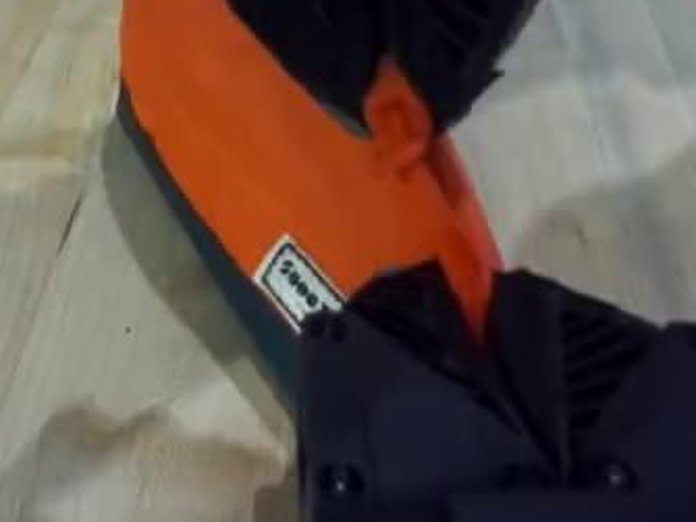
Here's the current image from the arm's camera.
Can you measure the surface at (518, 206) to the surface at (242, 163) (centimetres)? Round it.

14 centimetres

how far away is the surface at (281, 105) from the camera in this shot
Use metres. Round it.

0.22 metres

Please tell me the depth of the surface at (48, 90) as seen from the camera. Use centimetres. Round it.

34 centimetres

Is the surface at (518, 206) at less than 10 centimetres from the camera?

no

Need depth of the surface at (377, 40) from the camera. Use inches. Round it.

7 inches

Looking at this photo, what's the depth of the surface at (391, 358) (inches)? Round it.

6 inches

